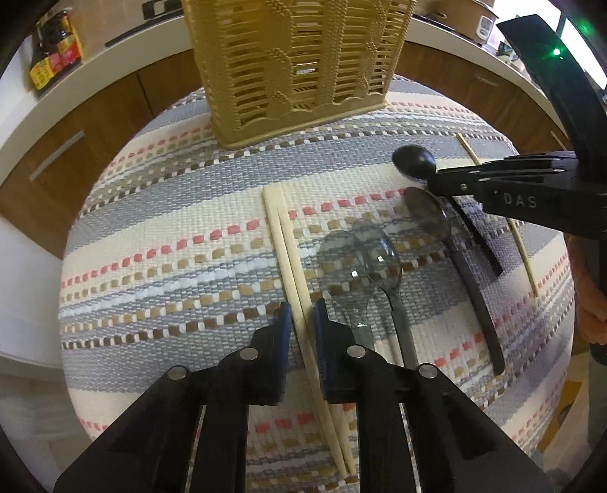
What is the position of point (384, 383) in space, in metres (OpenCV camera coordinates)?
(0.025, 0.041, 0.062)

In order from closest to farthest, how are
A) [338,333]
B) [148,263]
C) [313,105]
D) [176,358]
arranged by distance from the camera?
[338,333], [176,358], [148,263], [313,105]

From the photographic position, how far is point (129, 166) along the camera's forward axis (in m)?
0.172

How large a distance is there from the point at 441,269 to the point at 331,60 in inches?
6.84

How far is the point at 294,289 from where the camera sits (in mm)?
134

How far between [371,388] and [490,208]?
0.096m

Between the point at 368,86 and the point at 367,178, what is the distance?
0.100m

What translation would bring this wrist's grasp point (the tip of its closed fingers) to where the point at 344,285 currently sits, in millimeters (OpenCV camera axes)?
(25, -14, 6)

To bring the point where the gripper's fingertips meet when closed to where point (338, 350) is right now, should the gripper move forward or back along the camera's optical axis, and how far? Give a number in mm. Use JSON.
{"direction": "back", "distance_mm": 48}

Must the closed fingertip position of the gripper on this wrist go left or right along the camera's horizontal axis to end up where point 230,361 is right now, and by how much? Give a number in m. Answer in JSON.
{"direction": "left", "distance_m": 0.025}

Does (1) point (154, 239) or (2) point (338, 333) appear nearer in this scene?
(2) point (338, 333)

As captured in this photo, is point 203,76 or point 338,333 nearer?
point 338,333

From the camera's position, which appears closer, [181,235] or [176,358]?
[176,358]

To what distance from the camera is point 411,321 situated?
12.9 cm

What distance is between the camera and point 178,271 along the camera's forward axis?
0.446 feet

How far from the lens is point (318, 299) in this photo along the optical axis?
0.133 metres

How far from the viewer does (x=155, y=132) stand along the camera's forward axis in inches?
7.48

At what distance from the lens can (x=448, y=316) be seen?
130mm

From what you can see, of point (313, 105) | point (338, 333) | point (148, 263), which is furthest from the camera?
point (313, 105)

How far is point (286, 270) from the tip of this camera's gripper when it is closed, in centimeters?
2.6

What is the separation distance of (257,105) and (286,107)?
0.024 metres

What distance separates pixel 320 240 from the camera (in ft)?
0.483

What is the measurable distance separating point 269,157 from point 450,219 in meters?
0.152

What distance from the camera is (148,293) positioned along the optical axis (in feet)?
0.423

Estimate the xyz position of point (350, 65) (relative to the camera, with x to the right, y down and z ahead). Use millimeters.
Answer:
(39, -152, 144)

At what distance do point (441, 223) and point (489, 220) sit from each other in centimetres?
6.5

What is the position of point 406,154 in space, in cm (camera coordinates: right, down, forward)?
(8.4, -7.8, 16.5)
